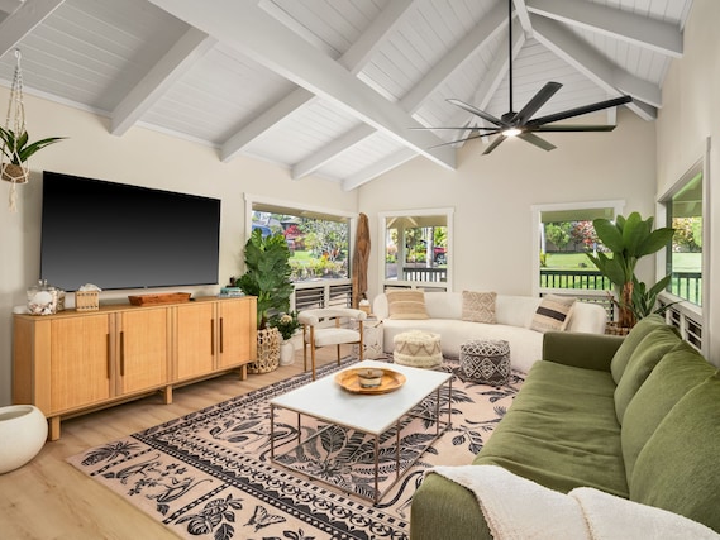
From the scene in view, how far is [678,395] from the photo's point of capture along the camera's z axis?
1323 millimetres

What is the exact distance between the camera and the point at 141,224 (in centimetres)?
353

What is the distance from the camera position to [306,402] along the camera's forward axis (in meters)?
2.33

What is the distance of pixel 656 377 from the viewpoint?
5.16ft

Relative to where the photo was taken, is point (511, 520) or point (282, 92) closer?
point (511, 520)

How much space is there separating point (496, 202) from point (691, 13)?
9.91ft

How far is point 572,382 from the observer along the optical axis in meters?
2.47

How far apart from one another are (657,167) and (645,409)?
158 inches

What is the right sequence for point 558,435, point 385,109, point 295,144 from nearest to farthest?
point 558,435, point 385,109, point 295,144

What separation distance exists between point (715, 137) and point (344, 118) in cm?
346

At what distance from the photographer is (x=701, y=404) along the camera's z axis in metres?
1.12

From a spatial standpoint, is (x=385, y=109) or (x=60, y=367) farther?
(x=385, y=109)

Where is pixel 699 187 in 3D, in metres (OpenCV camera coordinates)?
(2.73, -0.66, 2.96)

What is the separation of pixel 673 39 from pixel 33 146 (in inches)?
178

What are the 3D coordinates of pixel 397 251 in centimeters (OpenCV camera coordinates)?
(66, -33, 646)

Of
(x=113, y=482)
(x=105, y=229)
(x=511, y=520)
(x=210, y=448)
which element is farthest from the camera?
(x=105, y=229)

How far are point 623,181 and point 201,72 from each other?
4.79m

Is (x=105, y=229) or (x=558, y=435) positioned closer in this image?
(x=558, y=435)

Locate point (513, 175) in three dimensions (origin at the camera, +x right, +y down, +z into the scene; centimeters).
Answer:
(216, -133, 526)

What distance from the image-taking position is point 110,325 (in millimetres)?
3020

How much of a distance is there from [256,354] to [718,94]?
4.24 metres

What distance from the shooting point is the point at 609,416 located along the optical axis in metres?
1.97

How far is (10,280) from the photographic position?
291 cm
